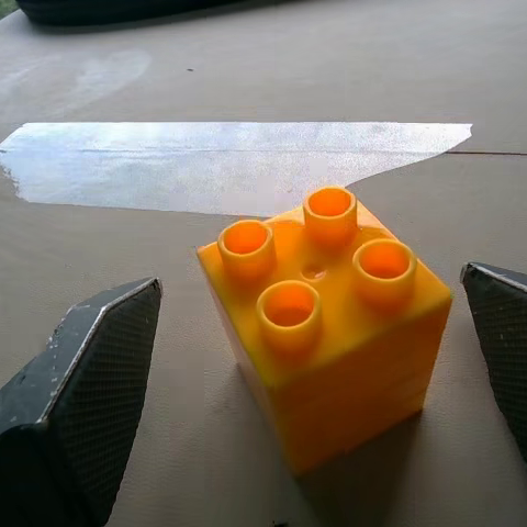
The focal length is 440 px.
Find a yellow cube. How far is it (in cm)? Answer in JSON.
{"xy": [326, 318], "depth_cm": 7.1}
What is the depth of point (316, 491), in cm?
8.6
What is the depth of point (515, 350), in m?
0.08
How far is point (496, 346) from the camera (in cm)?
8.3
